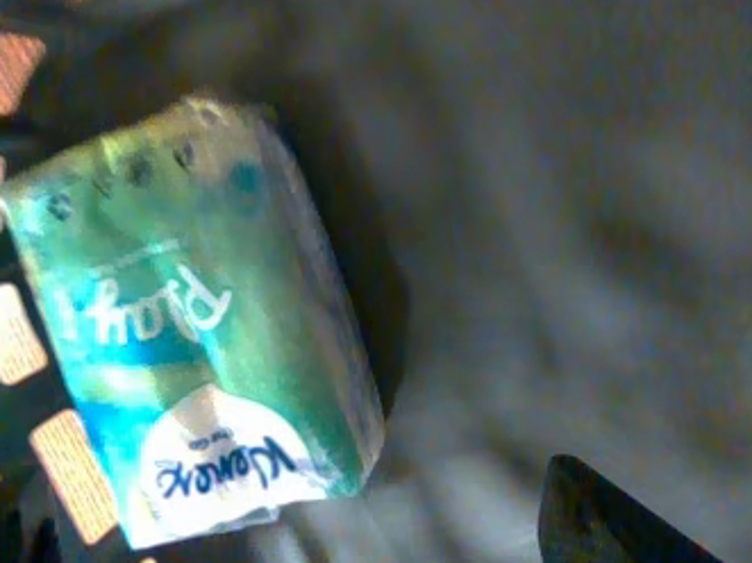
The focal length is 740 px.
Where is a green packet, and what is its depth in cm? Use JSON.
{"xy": [160, 216], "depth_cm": 12.6}
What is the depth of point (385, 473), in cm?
15.4
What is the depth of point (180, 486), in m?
0.135
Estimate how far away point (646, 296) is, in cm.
13.1
